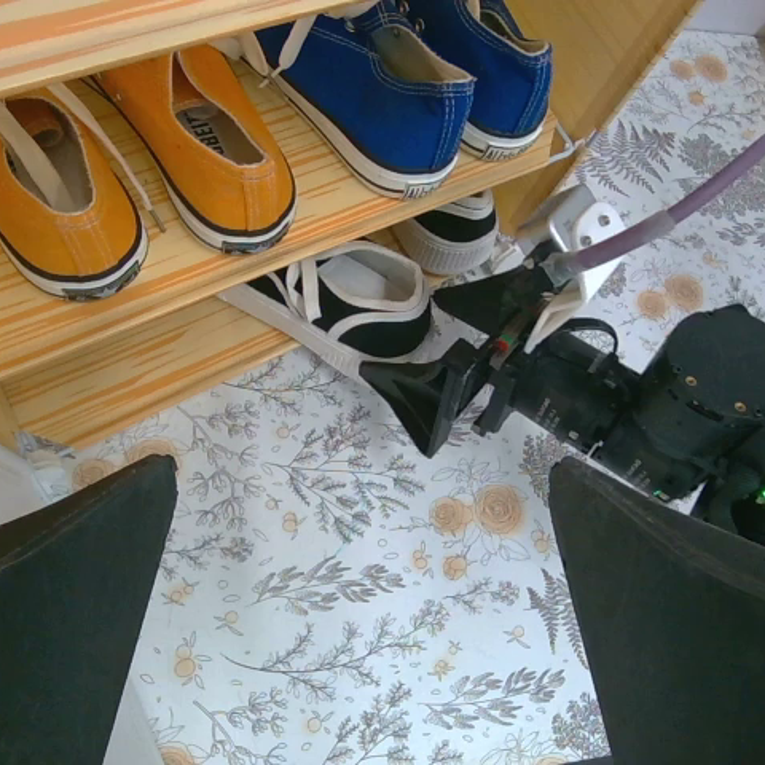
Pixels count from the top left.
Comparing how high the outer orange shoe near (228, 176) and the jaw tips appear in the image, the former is higher.
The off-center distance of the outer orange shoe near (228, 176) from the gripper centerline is 6 centimetres to the left.
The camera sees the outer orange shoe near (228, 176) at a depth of 29 centimetres.
